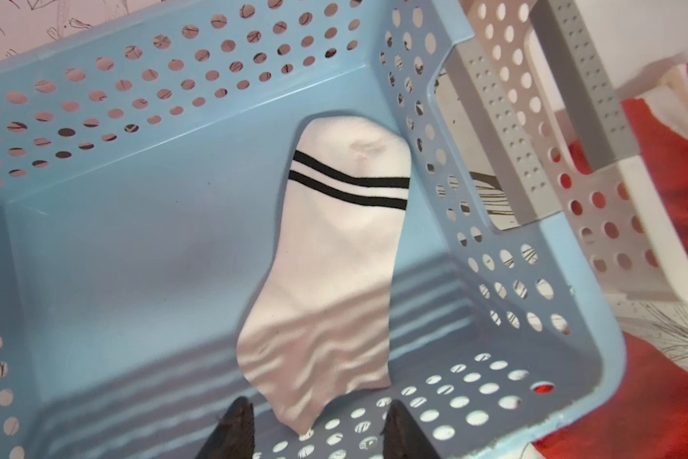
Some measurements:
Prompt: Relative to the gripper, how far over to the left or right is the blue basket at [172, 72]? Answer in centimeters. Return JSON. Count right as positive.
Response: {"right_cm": -8.0}

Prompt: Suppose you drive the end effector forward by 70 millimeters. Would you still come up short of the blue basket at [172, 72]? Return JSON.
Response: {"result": true}

